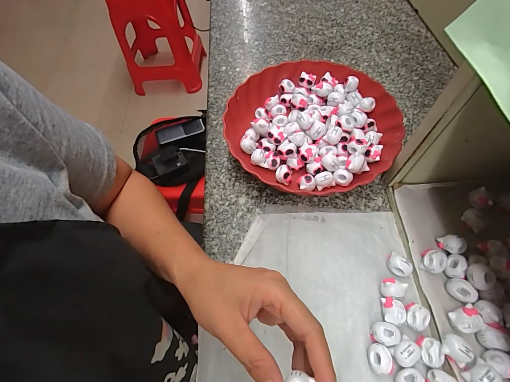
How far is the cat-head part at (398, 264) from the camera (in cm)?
29.9
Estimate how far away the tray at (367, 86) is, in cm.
38.8
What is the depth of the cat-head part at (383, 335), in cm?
26.6
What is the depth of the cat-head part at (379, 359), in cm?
25.8
